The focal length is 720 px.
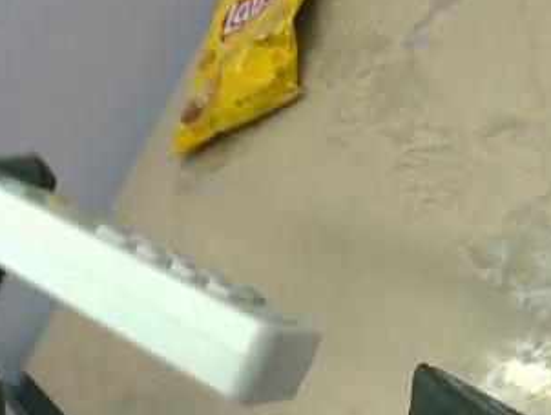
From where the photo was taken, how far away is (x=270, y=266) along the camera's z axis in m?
0.57

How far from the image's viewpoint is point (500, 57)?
1.684ft

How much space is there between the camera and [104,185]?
2.752ft

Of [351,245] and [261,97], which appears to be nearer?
[351,245]

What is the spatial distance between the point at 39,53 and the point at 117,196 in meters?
0.18

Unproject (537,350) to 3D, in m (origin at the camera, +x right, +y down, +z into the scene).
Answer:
(0.138, 0.076, 0.386)

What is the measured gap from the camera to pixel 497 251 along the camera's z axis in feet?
1.43

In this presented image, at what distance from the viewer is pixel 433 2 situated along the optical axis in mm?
595

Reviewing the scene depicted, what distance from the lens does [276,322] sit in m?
0.16

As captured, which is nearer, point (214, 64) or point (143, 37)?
point (214, 64)

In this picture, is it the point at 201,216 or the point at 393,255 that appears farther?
the point at 201,216

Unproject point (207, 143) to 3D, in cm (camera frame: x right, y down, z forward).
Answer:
(-7.1, -6.3, 73.7)

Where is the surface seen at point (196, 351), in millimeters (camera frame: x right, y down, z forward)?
(-17, 32, 154)

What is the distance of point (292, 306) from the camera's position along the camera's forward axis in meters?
0.53

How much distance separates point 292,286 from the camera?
1.777 feet

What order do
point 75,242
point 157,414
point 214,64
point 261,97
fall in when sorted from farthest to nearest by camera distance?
point 214,64 > point 261,97 > point 157,414 > point 75,242

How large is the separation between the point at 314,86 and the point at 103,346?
0.32 meters

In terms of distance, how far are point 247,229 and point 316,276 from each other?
0.11 meters

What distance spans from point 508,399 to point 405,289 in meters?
0.11

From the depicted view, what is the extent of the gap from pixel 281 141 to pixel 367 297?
0.20m

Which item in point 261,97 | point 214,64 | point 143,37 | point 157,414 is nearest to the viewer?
point 157,414

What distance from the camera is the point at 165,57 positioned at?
0.87 m

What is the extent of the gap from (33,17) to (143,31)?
0.422 feet
